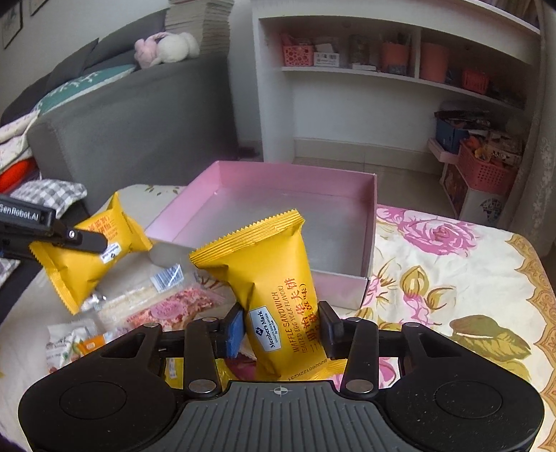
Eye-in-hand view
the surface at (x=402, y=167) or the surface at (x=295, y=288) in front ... surface at (x=295, y=288)
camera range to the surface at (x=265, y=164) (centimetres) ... 39
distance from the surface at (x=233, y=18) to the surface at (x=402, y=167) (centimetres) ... 101
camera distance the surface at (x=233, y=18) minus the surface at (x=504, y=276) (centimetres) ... 62
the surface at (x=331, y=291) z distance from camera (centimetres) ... 23
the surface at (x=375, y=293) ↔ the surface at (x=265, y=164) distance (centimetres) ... 24
